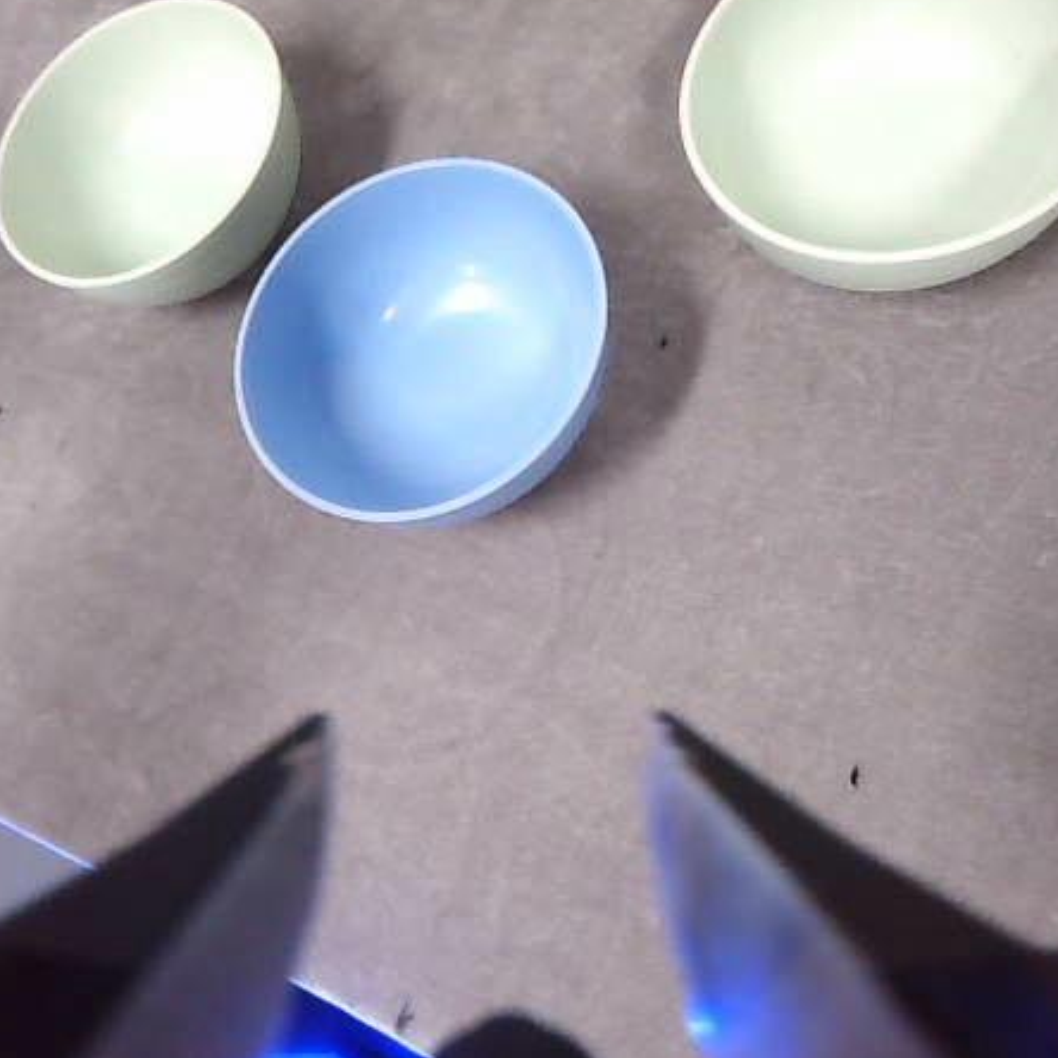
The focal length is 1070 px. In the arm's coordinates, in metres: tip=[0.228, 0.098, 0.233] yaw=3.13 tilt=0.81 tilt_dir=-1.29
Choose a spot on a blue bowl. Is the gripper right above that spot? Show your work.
Blue bowl: pixel (422, 346)
Going straight down, the gripper lands at: (690, 888)
Error right in the picture ~ -0.090 m
Error up in the picture ~ 0.203 m
Picture right, in the arm's axes = (cos(yaw), sin(yaw)) = (cos(3.13), sin(3.13)) = (-1.000, 0.012)
Picture up, in the arm's axes = (-sin(yaw), cos(yaw)) = (-0.012, -1.000)
Move = error right * picture right + error up * picture up = -0.090 * (-1.000, 0.012) + 0.203 * (-0.012, -1.000) = (0.088, -0.204) m
Target = tip + move = (0.228, 0.098) + (0.088, -0.204) = (0.316, -0.106) m
Length of the move = sqrt(0.088**2 + (-0.204)**2) = 0.222 m
Lined up (within 0.02 m)? 0.222 >= 0.02, so no
